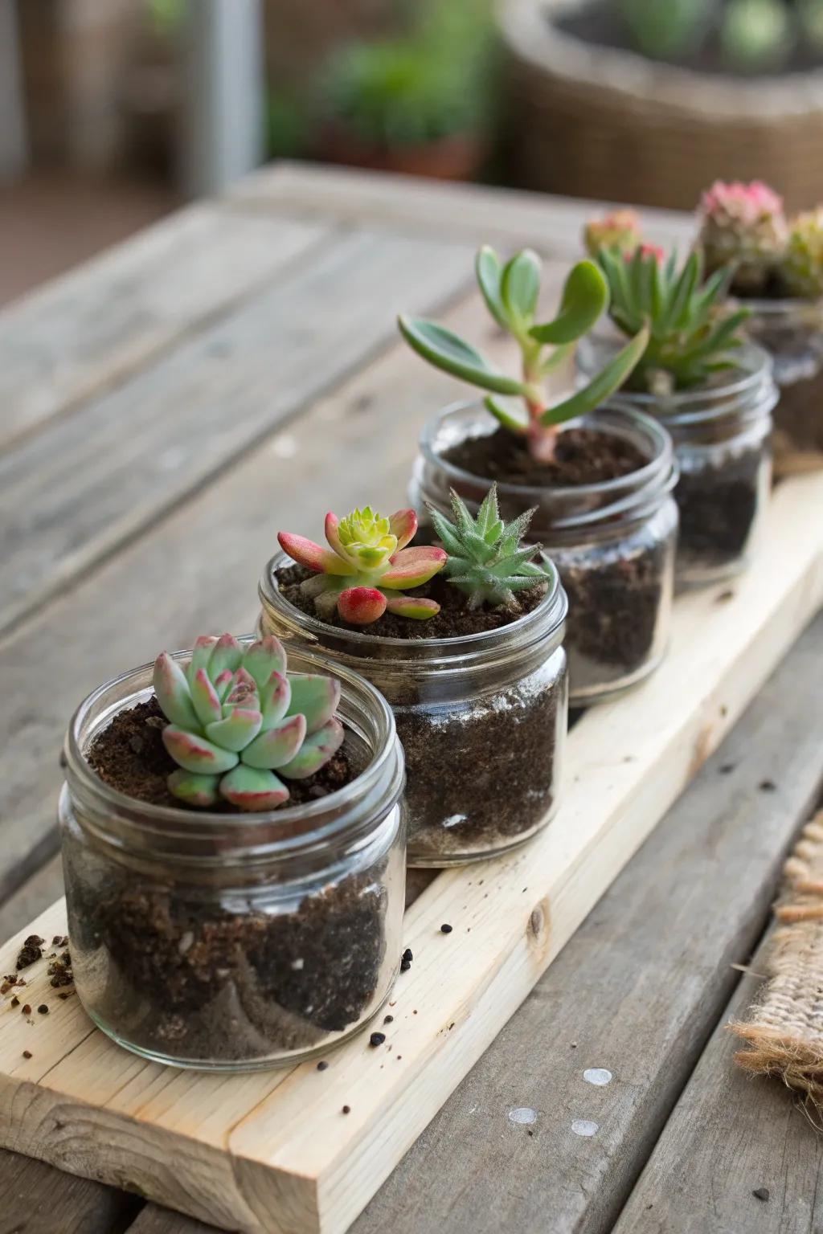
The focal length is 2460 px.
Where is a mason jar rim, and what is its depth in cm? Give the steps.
Pixel: (239, 819)
Edge pixels: (67, 768), (403, 768)
Size in pixels = 403 − 67 = 336 px
True size ≈ 7.9 cm
Distance from the camera = focal length × true size ÷ size in pixels = 2460 × 7.9 ÷ 336 = 57.8 cm
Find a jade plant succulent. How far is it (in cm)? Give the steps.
Pixel: (532, 342)
Edge pixels: (401, 315), (624, 379)
Size in pixels = √((624 − 401)² + (379 − 315)²) = 232 px
True size ≈ 6.9 cm
Distance from the camera = focal length × true size ÷ size in pixels = 2460 × 6.9 ÷ 232 = 73.2 cm
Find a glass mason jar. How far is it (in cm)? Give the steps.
Pixel: (237, 898)
Edge pixels: (74, 969), (403, 828)
Size in pixels = √((403 − 74)² + (969 − 828)²) = 358 px
True size ≈ 8.5 cm
Distance from the camera = focal length × true size ÷ size in pixels = 2460 × 8.5 ÷ 358 = 58.4 cm
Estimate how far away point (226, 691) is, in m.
0.581
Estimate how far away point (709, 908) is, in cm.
70.5
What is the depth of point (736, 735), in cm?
80.2
